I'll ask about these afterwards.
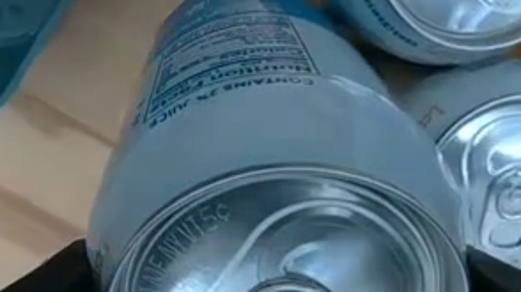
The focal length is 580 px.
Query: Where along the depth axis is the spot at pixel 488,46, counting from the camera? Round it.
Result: 6 inches
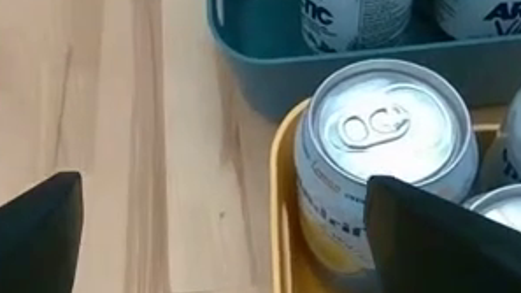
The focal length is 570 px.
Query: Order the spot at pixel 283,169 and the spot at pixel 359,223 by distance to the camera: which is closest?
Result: The spot at pixel 359,223
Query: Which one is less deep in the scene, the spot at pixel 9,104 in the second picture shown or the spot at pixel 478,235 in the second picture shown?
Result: The spot at pixel 478,235 in the second picture shown
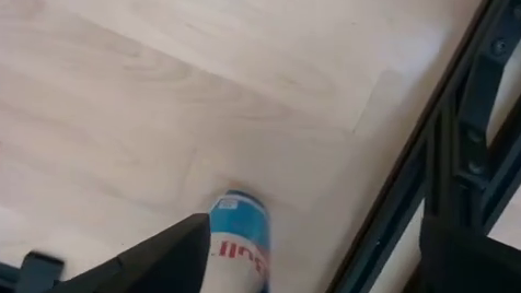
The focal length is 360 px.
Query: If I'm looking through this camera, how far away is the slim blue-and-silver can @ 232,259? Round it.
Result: 6 inches
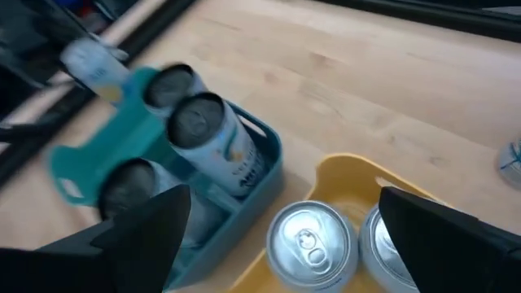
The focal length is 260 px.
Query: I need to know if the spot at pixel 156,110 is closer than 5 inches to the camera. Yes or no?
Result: No
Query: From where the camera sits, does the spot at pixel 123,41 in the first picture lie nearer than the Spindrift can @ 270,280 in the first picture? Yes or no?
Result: No
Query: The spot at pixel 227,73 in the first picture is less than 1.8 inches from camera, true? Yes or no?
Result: No
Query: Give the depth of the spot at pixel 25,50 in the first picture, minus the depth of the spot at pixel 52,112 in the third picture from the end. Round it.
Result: -6 inches
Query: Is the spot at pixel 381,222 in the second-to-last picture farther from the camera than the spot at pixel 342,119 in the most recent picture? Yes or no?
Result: No
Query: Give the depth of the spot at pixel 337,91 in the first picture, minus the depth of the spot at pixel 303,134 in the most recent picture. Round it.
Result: -11 inches
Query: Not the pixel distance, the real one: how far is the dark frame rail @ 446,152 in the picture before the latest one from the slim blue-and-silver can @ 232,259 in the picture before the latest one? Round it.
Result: 5 inches
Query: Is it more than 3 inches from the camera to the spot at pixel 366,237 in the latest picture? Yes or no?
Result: Yes
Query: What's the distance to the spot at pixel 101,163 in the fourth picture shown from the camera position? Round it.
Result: 17 inches
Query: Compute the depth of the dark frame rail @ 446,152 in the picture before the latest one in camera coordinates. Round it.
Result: 7 inches
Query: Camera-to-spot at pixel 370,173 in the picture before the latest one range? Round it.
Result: 9 inches
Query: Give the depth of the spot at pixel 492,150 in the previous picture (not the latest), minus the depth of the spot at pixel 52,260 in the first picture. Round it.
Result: 5 inches
